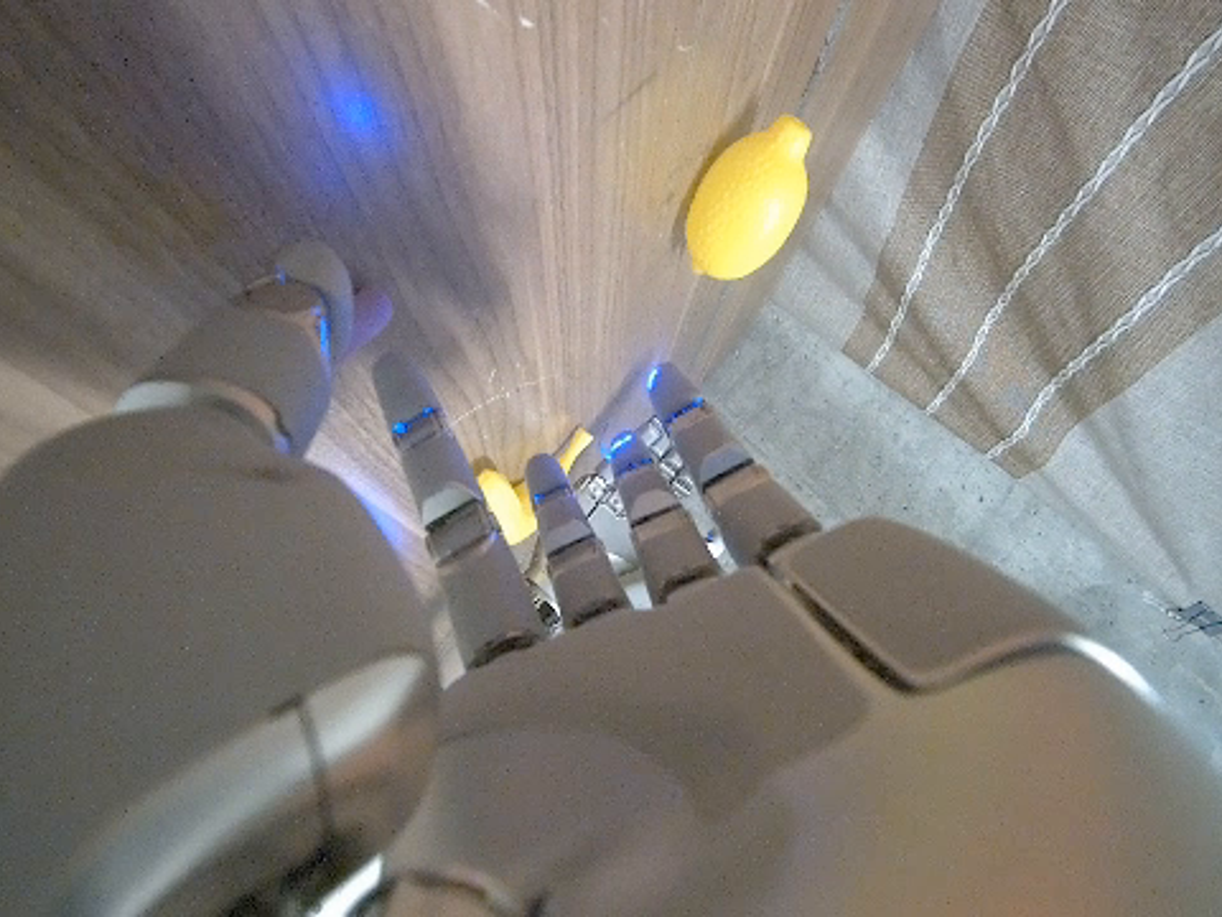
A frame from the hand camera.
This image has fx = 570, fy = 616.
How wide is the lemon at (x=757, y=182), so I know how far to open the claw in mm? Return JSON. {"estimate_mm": 51}
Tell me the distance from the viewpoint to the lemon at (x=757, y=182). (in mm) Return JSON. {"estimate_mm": 282}
